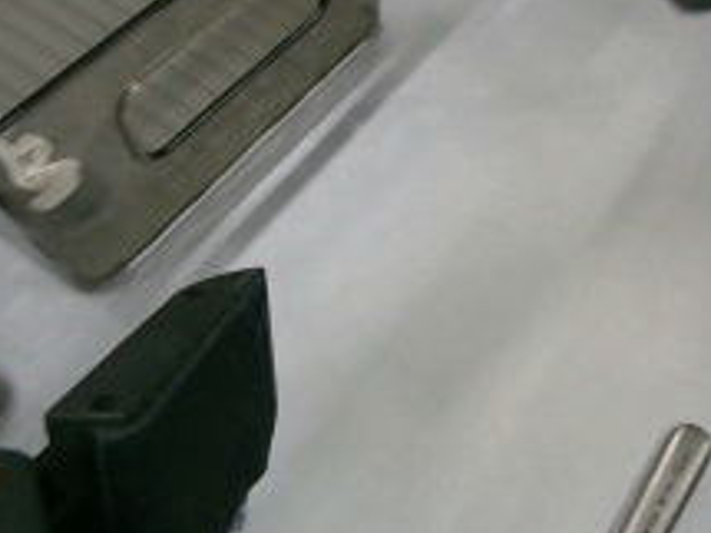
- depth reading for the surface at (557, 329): 22 cm
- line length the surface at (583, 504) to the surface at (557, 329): 5 cm
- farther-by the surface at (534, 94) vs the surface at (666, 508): 7 cm
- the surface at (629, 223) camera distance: 24 cm
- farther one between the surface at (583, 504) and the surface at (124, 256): the surface at (124, 256)
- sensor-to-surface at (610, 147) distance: 25 cm
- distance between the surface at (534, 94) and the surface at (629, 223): 6 cm
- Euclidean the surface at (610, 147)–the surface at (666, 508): 13 cm
